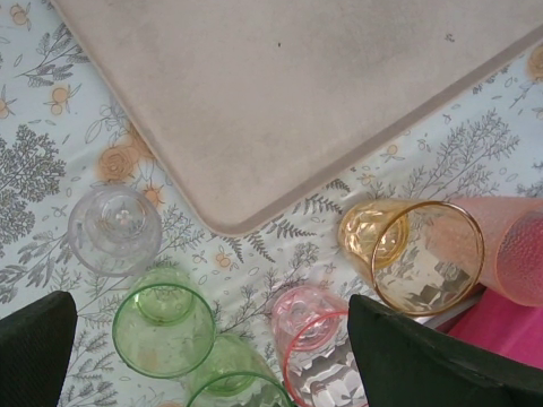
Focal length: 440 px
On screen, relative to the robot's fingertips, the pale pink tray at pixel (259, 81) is higher.
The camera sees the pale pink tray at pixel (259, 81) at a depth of 35.1 centimeters.
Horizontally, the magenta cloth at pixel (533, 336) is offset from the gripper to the right.
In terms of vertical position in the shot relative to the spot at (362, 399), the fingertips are further up.
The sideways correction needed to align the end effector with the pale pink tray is 3.8 centimeters right.
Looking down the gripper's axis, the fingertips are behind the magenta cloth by 10.4 centimeters.
